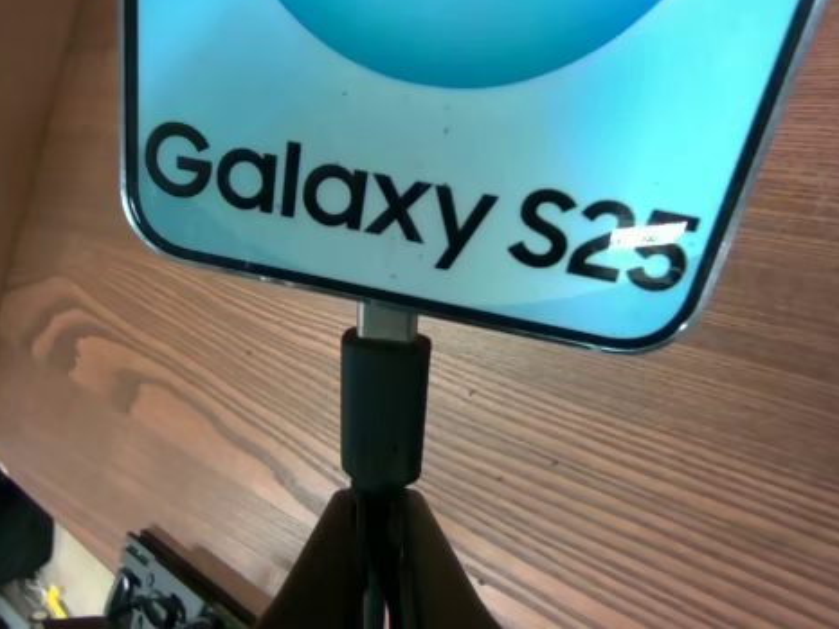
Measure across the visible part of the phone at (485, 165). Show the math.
Physical size: about 6.9 cm
Edges: (123, 165), (757, 165)
Size in the image = 757 - 123 = 634 px
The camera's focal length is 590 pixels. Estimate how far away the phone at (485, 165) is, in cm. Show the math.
Distance = focal length * physical size / size in the image = 590 * 6.9 / 634 = 6.4 cm
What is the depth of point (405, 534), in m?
0.075
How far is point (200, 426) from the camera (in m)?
0.499
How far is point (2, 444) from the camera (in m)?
0.693
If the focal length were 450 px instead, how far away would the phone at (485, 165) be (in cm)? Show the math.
Distance = focal length * physical size / size in the image = 450 * 6.9 / 634 = 4.9 cm
